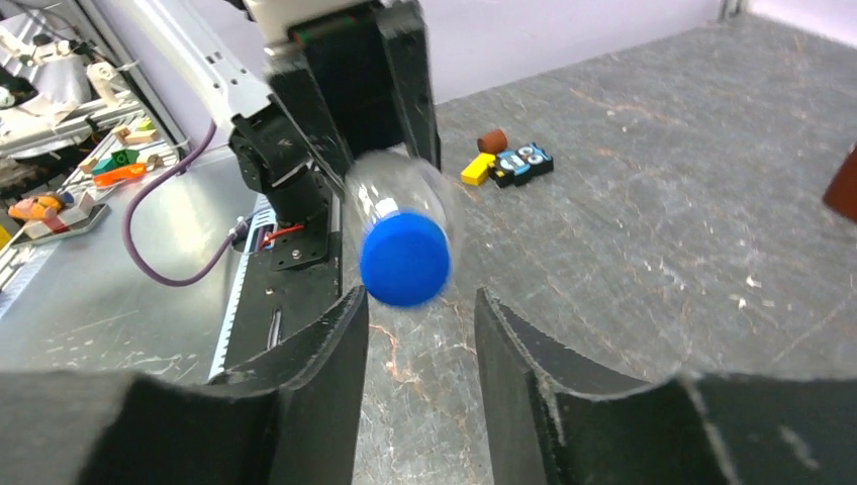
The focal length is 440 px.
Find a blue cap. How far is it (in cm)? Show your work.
Position in the image: (405, 262)
Edge pixels: (405, 212), (405, 306)
Span in the image = 306 - 212 = 94 px
Actual span ~ 3.0 cm
Depth = focal length * actual span / span in the image = 440 * 3.0 / 94 = 14.0 cm
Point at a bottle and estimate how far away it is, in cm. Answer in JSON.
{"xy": [402, 219], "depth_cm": 14.1}
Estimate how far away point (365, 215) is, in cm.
17.9
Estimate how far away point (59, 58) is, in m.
1.058
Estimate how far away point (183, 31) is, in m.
0.434
